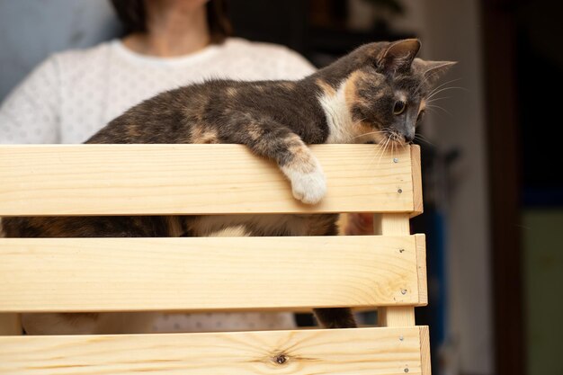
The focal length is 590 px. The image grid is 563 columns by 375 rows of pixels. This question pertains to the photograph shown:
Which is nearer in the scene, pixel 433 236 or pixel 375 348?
pixel 375 348

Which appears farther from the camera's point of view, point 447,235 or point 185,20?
point 447,235

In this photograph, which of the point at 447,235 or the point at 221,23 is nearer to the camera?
the point at 221,23

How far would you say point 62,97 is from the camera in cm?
160

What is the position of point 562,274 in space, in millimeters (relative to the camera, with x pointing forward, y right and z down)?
(2861, 1360, 422)

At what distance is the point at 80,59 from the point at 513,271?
2.02 meters

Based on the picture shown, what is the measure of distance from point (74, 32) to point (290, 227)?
3.94 feet

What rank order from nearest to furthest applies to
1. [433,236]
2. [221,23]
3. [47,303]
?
[47,303] < [221,23] < [433,236]

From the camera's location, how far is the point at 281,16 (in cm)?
215

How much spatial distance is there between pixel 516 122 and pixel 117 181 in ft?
7.73

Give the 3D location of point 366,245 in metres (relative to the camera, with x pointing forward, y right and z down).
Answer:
(0.84, 0.12, 0.08)

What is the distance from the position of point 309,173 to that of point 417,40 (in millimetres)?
317

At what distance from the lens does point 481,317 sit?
2828 millimetres

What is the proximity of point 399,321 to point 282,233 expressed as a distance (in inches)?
11.1

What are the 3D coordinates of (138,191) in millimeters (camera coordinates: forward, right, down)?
(827, -199, 6)

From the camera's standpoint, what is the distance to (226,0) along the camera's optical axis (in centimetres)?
186

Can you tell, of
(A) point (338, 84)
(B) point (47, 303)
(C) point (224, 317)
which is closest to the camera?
(B) point (47, 303)

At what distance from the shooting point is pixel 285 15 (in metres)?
2.16

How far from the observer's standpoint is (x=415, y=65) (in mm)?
1075

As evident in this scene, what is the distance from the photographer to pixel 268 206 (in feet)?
2.76

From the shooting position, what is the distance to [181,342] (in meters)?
0.80

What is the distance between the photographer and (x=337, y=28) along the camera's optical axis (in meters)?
2.70

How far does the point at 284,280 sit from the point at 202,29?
3.84 feet
